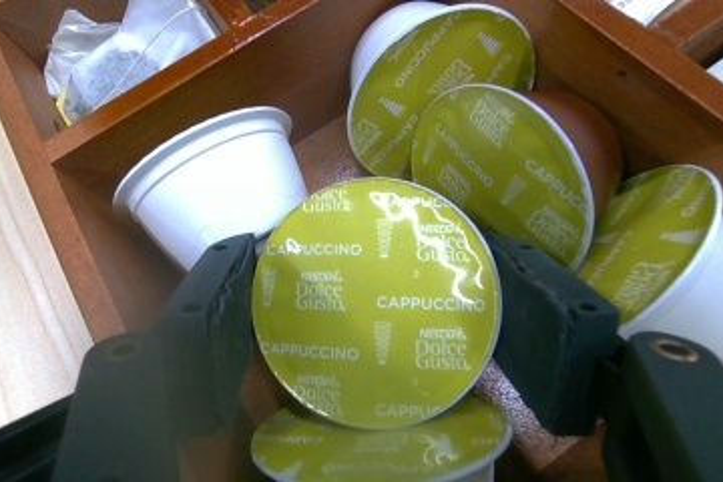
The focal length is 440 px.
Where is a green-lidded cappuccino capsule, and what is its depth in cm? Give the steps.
Position in the image: (378, 288)
Opposite edges: (376, 177), (376, 426)
Size in pixels = 426 - 177 = 249 px
Real size: about 4.7 cm
Depth = focal length * real size / size in pixels = 440 * 4.7 / 249 = 8.3 cm
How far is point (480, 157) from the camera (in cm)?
10.4
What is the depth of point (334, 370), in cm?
8.2
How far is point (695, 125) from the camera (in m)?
0.09
